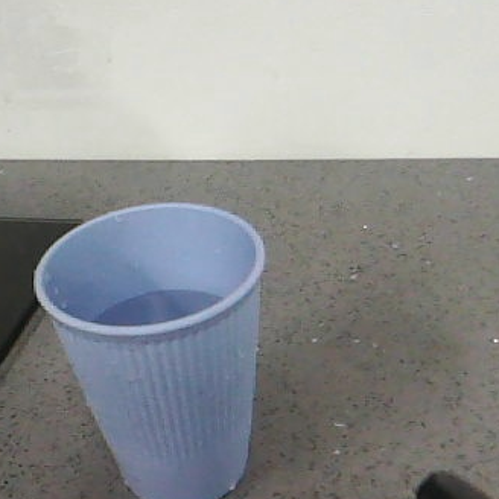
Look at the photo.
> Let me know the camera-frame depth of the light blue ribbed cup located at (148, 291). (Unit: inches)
~12.1 inches.
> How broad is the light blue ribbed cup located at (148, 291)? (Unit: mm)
~68 millimetres.
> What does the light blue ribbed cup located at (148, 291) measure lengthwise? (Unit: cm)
~11.9 centimetres.
